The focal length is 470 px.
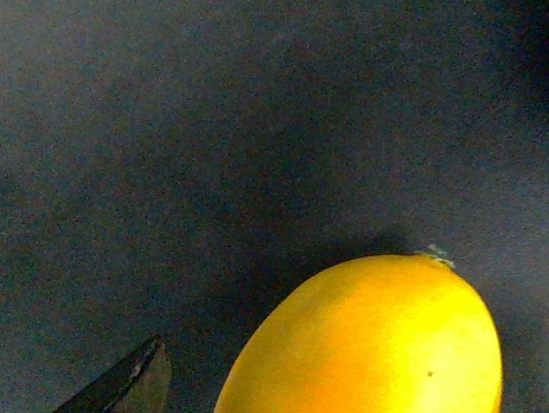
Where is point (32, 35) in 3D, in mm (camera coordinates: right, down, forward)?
(-89, -63, 186)

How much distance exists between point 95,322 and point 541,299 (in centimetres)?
13.4

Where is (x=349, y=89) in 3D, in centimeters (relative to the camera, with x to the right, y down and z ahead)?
(2.3, -3.5, 14.5)

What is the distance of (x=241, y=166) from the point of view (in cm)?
15.1

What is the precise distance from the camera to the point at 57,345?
6.20 inches

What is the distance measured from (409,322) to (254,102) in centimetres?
9.5

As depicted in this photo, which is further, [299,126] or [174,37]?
[174,37]

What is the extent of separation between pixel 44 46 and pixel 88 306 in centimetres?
9.8

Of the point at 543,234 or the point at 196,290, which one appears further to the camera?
the point at 196,290

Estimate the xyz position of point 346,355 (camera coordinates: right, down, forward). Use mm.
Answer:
(13, 26, 81)

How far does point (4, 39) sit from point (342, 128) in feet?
0.447

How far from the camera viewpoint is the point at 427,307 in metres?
0.084

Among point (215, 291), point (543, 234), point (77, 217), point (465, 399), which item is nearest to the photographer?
point (465, 399)

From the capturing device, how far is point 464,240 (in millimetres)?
125

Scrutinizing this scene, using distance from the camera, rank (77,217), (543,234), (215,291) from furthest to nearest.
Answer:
1. (77,217)
2. (215,291)
3. (543,234)

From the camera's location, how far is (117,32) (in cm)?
17.5

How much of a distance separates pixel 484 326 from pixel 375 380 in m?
0.026

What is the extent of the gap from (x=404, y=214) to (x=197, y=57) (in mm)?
87

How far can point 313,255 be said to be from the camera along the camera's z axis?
13.7 centimetres

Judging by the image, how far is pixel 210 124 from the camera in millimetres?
157

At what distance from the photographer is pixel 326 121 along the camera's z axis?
0.145 m

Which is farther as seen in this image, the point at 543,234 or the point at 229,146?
the point at 229,146

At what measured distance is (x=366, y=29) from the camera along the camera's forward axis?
14.7 cm
